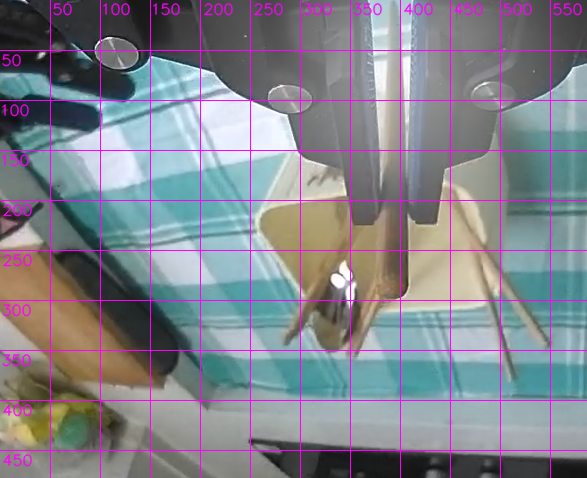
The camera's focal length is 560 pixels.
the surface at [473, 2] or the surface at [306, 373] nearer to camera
the surface at [473, 2]
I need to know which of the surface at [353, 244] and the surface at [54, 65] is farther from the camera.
The surface at [353, 244] is the more distant one.
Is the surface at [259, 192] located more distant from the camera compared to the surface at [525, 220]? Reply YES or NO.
YES.
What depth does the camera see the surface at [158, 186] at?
23.2 in or so.
